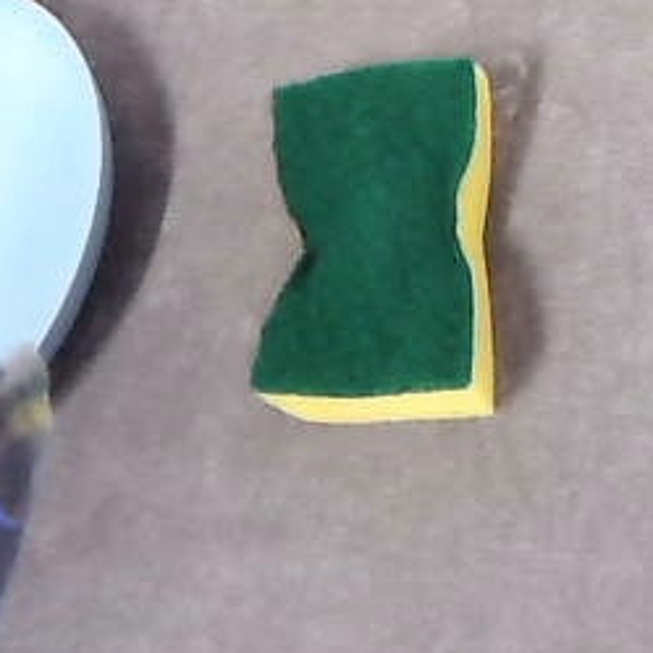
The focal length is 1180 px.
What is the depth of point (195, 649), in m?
0.346
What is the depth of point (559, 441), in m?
0.325
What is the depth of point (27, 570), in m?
0.379
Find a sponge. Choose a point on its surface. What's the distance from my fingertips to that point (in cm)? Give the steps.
Where the fingertips would meet: at (389, 387), depth ≈ 13.4 cm
Sponge: at (378, 326), depth ≈ 32.6 cm
Forward = object depth - fingertip depth = 32.6 - 13.4 = 19.2 cm
Right of the fingertips ≈ -0.3 cm
Down from the fingertips ≈ 2.0 cm
Distance = √(forward² + right² + down²) = √(19.2² + (-0.3)² + 2.0²) = 19.3 cm
